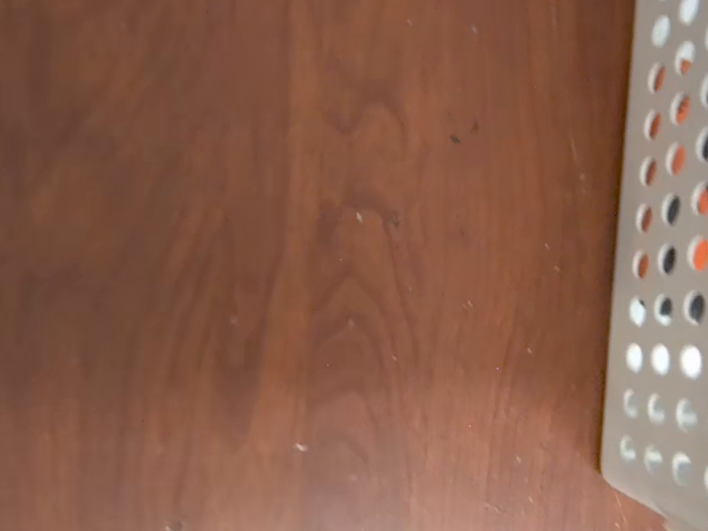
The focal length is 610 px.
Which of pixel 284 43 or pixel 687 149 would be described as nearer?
pixel 687 149

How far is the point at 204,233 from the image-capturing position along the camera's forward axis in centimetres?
20.7

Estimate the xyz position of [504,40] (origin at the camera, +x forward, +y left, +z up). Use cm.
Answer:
(22.4, -5.5, 7.4)

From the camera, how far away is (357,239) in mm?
211

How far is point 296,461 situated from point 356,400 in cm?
2.7

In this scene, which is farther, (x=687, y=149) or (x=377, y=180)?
(x=377, y=180)

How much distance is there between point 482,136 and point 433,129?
1.8cm

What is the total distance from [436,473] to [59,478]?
0.388 ft

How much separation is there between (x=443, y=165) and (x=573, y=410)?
0.316 ft

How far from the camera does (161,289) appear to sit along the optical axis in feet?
0.669

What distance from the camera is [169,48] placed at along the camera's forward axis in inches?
8.33

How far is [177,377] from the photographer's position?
0.201 m

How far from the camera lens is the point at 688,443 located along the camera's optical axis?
157 millimetres

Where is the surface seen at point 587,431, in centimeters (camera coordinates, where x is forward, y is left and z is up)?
(21.3, -8.8, -5.8)

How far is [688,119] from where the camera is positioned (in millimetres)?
181

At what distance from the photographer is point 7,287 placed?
0.654ft

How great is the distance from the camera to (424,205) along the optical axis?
21.5cm

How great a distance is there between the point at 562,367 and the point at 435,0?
5.11 inches

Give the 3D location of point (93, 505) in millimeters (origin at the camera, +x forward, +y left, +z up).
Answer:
(195, 79, -70)

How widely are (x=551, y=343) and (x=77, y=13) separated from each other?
0.181 metres

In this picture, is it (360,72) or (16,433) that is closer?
(16,433)
